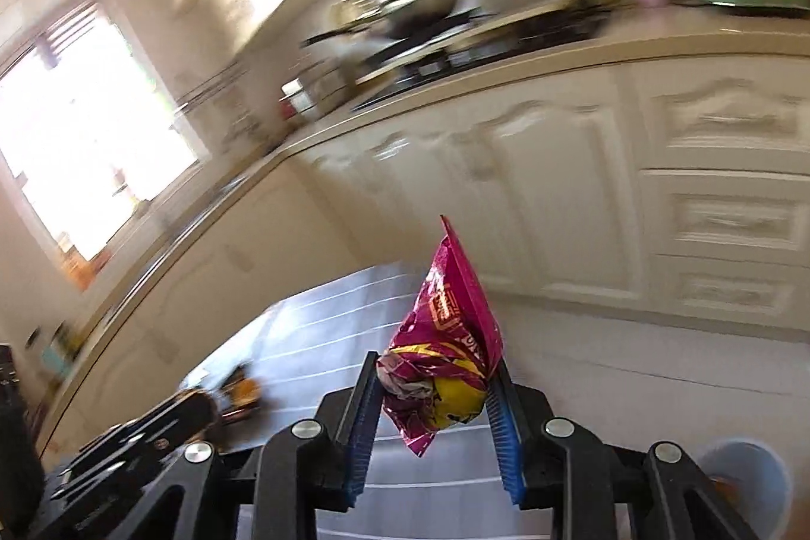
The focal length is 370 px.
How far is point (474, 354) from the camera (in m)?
0.105
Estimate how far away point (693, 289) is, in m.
0.733
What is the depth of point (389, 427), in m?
0.253
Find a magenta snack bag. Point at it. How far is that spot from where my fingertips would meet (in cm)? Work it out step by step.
Where the fingertips would meet: pixel (436, 370), depth ≈ 12.9 cm
Magenta snack bag: pixel (438, 362), depth ≈ 10.3 cm
Forward = object depth - fingertip depth = 10.3 - 12.9 = -2.6 cm
Right of the fingertips ≈ 0.0 cm
Down from the fingertips ≈ -1.0 cm
Distance = √(forward² + right² + down²) = √((-2.6)² + 0.0² + (-1.0)²) = 2.8 cm
